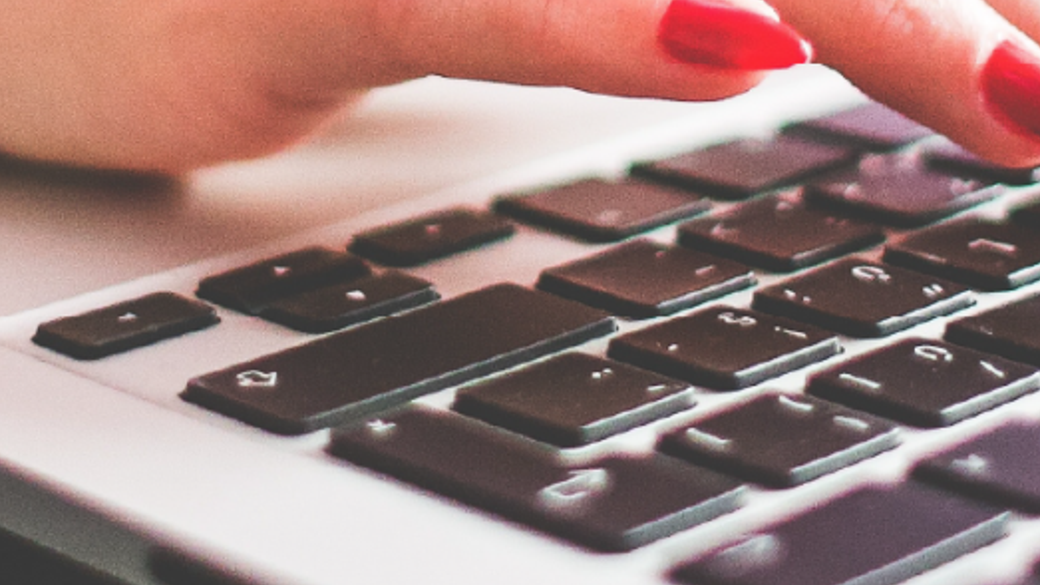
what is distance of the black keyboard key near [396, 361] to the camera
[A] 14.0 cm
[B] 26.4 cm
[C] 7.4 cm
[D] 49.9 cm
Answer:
B
